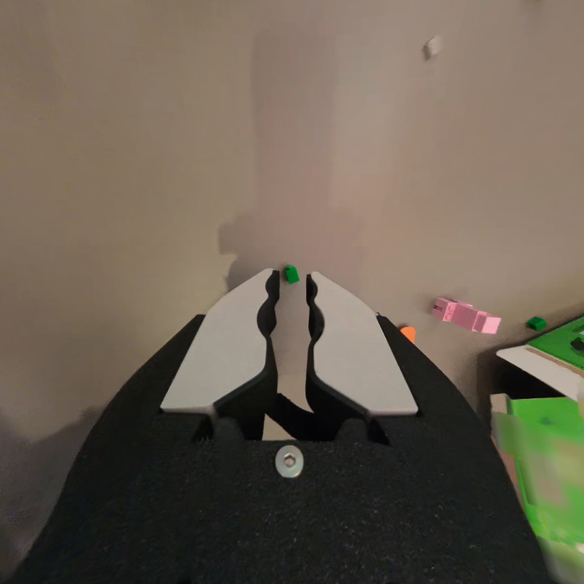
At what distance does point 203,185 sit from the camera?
0.154 metres

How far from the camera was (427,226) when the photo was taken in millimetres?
189

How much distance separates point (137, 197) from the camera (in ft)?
0.490

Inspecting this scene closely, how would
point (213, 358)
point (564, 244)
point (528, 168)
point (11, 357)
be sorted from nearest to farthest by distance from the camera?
point (213, 358)
point (11, 357)
point (528, 168)
point (564, 244)

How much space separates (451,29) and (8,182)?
0.910ft

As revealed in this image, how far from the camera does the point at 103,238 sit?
15.2 centimetres

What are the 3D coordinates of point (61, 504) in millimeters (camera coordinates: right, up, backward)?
(-44, -40, -46)

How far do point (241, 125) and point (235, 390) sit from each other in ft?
0.501

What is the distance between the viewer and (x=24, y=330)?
0.158m

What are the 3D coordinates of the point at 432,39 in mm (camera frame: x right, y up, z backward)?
(86, 155, -150)

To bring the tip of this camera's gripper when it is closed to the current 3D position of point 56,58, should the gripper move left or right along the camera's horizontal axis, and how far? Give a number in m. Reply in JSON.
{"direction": "left", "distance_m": 0.121}

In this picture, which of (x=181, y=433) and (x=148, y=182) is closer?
(x=181, y=433)

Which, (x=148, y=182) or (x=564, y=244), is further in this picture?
(x=564, y=244)

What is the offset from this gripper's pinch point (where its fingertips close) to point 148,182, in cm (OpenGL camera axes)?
(-8.7, 5.7, -0.5)

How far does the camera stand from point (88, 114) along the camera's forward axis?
0.134 m

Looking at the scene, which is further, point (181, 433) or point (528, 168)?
point (528, 168)

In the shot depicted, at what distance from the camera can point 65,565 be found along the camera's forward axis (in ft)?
0.122

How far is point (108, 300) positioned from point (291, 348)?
13.3 cm

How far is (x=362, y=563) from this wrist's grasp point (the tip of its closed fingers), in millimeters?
118

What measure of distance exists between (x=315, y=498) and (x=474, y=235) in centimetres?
22.6

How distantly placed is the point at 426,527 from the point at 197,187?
0.175 m

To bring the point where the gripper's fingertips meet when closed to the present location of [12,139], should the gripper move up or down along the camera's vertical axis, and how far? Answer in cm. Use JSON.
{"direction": "up", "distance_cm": 7.2}

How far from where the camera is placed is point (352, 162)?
16.6 cm

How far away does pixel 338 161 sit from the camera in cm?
16.4

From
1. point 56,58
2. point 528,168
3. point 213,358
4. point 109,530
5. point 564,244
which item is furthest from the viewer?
point 564,244

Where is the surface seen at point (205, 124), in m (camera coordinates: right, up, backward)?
(-0.051, 0.099, -0.145)
